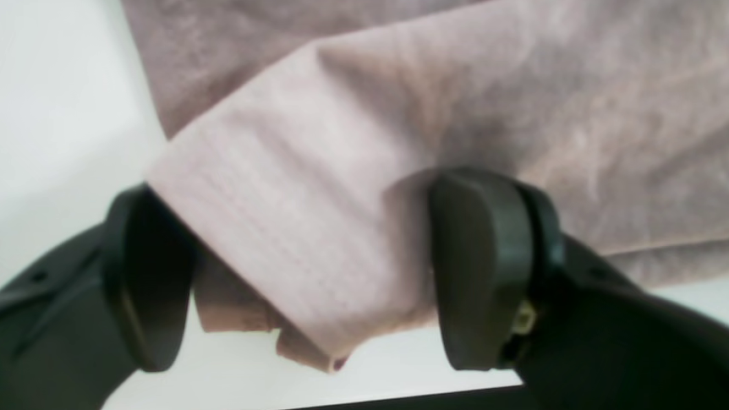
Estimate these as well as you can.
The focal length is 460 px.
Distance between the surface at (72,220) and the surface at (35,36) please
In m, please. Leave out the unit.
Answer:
0.053
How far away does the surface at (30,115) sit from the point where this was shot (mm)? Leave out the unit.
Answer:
124
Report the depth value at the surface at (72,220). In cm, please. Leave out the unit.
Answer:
13.5
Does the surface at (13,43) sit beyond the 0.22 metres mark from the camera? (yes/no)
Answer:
no
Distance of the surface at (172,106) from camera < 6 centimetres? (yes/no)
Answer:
no
